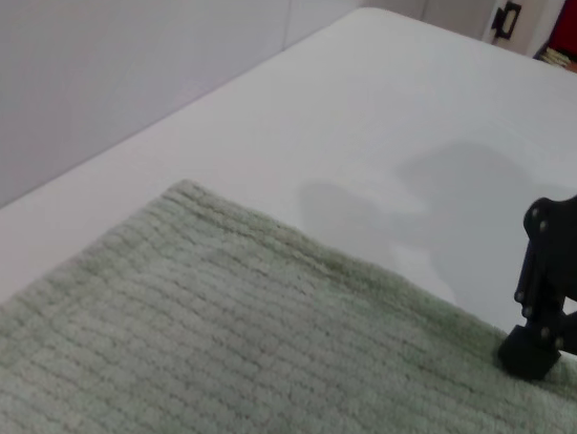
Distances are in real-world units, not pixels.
Between the spot at pixel x=550, y=95 and the spot at pixel x=49, y=205, the distance is 43.7 cm.
The spot at pixel x=489, y=50 lies at a distance from the spot at pixel x=62, y=45 of about 44.0 cm.
Between the spot at pixel x=49, y=205 and the spot at pixel x=229, y=305, the lens is nearest to the spot at pixel x=229, y=305.
